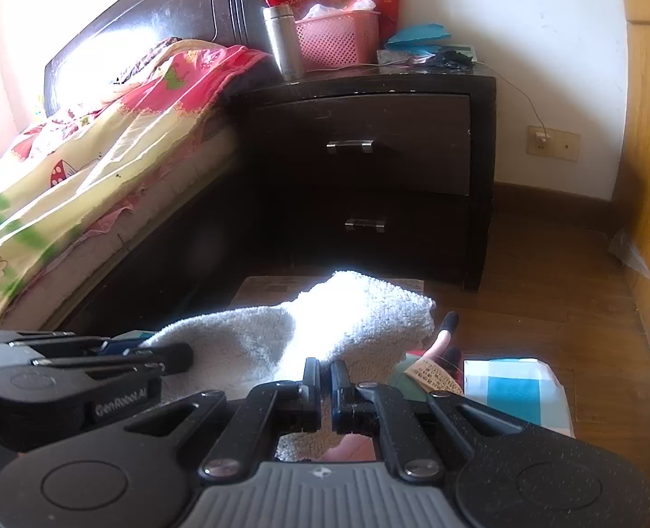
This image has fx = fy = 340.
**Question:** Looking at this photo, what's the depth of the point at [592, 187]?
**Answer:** It's 0.796 m away.

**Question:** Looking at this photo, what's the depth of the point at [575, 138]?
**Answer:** It's 0.746 m away.

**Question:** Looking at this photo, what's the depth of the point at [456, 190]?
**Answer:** It's 0.610 m away.

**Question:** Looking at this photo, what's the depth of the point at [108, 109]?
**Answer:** It's 0.622 m away.

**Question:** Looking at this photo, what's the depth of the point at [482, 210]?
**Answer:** It's 0.616 m away.

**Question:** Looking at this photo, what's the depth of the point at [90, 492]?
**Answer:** It's 0.037 m away.

